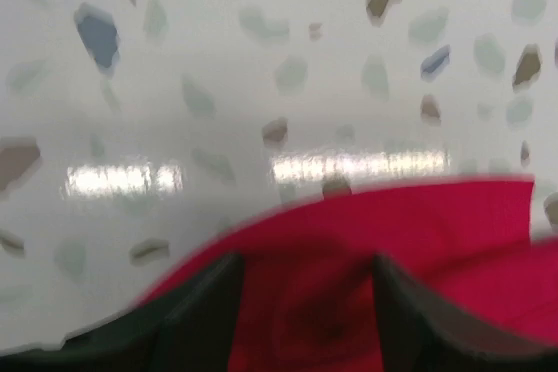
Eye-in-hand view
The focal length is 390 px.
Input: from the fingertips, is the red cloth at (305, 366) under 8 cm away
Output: Yes.
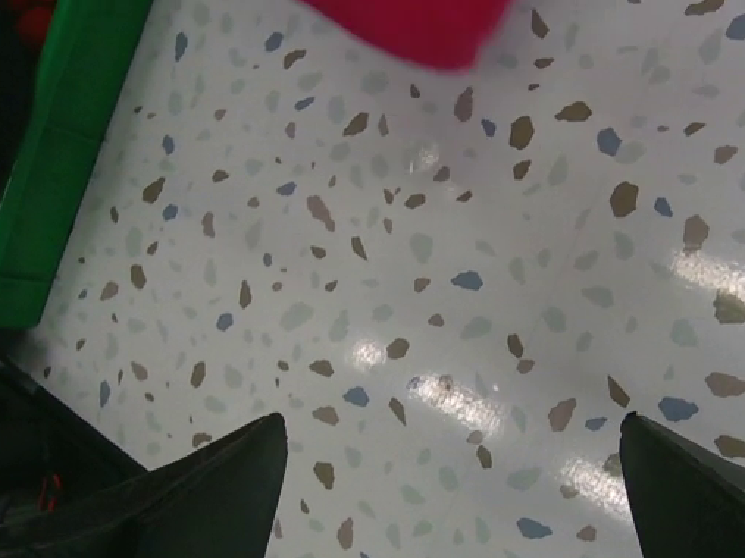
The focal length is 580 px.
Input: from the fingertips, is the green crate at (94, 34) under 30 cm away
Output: No.
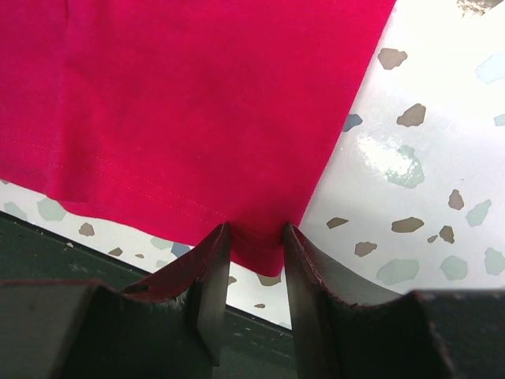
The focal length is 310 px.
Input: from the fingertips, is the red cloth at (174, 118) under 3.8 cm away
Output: No.
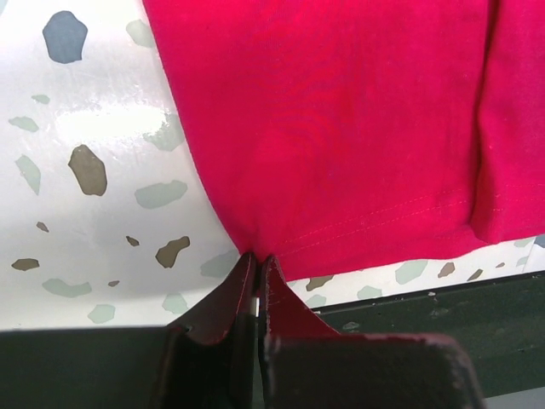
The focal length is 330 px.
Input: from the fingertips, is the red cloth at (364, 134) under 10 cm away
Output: Yes.
